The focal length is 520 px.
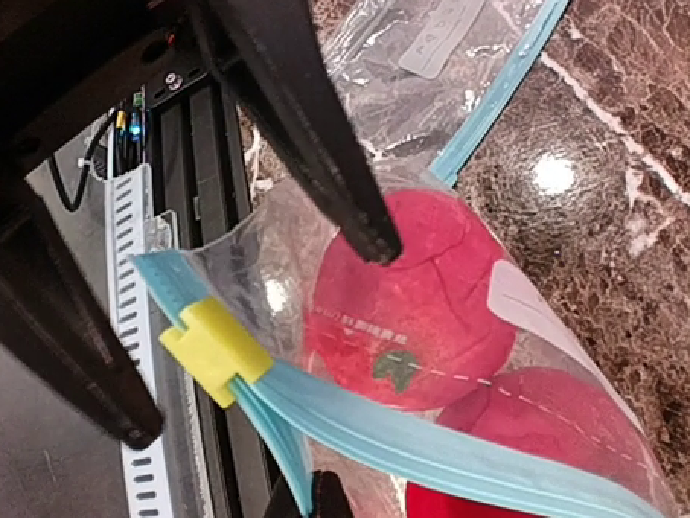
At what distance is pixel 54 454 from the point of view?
327mm

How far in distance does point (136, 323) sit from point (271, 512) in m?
0.28

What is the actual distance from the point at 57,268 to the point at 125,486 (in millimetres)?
258

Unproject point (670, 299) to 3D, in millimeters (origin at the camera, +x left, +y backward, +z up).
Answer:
(-146, -204, -20)

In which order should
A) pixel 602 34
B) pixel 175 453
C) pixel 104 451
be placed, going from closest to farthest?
pixel 602 34
pixel 175 453
pixel 104 451

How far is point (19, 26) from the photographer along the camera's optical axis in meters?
0.07

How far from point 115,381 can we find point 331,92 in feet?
0.20

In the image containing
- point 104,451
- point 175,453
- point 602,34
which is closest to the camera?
point 602,34

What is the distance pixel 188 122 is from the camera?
37.3 centimetres

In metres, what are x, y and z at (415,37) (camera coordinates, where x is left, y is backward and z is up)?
(-0.045, -0.301, 0.136)

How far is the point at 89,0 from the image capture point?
0.276ft

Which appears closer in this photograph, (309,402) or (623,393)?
(309,402)

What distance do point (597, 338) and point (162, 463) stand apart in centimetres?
24.9

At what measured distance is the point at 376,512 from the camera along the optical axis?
0.23 m

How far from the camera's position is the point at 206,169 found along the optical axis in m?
0.34

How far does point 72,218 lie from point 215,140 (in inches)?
6.03

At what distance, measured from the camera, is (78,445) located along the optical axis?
32.0 centimetres

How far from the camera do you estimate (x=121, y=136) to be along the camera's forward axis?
397 millimetres

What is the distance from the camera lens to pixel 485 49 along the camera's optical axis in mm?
278

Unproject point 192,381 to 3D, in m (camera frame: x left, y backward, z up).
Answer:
(0.089, -0.295, -0.074)

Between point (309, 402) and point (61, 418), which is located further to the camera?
point (61, 418)

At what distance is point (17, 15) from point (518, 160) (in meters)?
0.23

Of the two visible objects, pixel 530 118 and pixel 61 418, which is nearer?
pixel 530 118
